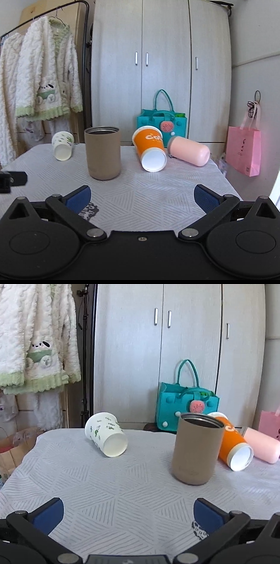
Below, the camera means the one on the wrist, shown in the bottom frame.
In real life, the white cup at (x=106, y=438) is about 10.1 cm long.
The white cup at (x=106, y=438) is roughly 6.2 cm across.
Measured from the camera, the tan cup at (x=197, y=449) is 29.2 cm away.
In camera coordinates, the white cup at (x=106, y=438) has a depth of 36.7 cm.
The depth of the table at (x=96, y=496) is 28.5 cm.
